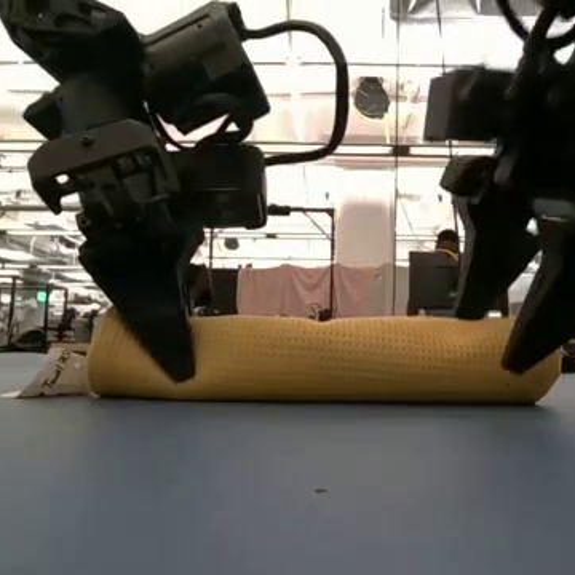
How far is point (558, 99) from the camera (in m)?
0.211
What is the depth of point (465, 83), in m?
0.221
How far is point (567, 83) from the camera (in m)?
0.231
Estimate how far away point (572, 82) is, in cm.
23.2
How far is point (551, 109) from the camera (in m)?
0.211
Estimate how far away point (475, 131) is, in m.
0.228
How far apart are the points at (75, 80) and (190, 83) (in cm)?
7.4
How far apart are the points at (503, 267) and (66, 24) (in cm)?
29.9
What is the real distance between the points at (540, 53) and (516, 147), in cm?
6.7
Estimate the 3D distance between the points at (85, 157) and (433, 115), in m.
0.159
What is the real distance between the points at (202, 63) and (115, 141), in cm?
11.7
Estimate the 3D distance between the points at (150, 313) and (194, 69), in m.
0.151
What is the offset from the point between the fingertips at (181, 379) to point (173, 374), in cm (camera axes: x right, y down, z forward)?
-0.2, -0.4, -0.8
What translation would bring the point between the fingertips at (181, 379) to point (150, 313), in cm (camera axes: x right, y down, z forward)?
-1.4, -3.5, -0.5
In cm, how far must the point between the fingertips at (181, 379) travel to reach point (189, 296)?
5.8
